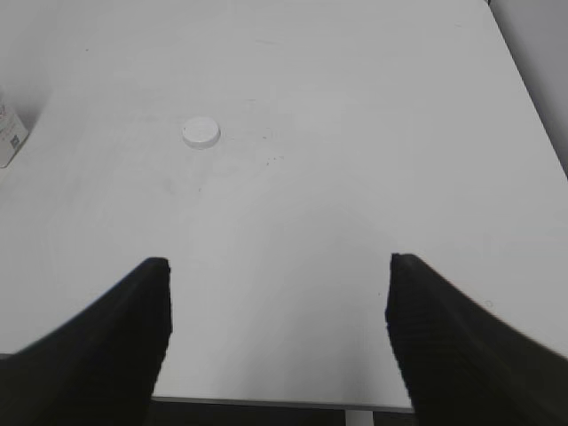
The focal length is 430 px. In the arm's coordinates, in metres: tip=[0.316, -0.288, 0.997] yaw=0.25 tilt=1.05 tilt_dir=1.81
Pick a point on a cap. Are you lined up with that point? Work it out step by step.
Cap: at (201, 132)
Going straight down, the gripper lands at: (269, 424)
Gap right in the image ≈ -0.074 m
Gap up in the image ≈ 0.283 m
Image right, in the arm's axes = (cos(yaw), sin(yaw)) = (cos(0.25), sin(0.25)) = (0.969, 0.247)
Image up, in the arm's axes = (-sin(yaw), cos(yaw)) = (-0.247, 0.969)
Move = gap right × image right + gap up × image up = -0.074 × (0.969, 0.247) + 0.283 × (-0.247, 0.969) = (-0.142, 0.256) m
New position = tip + move = (0.316, -0.288) + (-0.142, 0.256) = (0.174, -0.032) m
Distance to move = √((-0.142)² + 0.256²) = 0.293 m
Lined up (within 0.02 m)? 0.293 ≥ 0.02, so no
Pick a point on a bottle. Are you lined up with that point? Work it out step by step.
Bottle: at (10, 133)
Going straight down, the gripper lands at: (269, 424)
Gap right in the image ≈ -0.260 m
Gap up in the image ≈ 0.263 m
Image right, in the arm's axes = (cos(yaw), sin(yaw)) = (cos(0.25), sin(0.25)) = (0.969, 0.247)
Image up, in the arm's axes = (-sin(yaw), cos(yaw)) = (-0.247, 0.969)
Move = gap right × image right + gap up × image up = -0.260 × (0.969, 0.247) + 0.263 × (-0.247, 0.969) = (-0.317, 0.191) m
New position = tip + move = (0.316, -0.288) + (-0.317, 0.191) = (-0.001, -0.097) m
Distance to move = √((-0.317)² + 0.191²) = 0.370 m
Lined up (within 0.02 m)? 0.370 ≥ 0.02, so no
